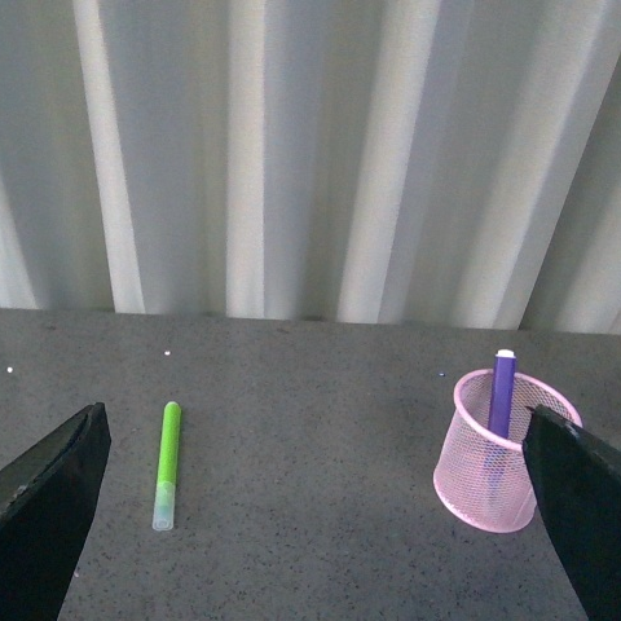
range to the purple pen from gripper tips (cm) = 35.3
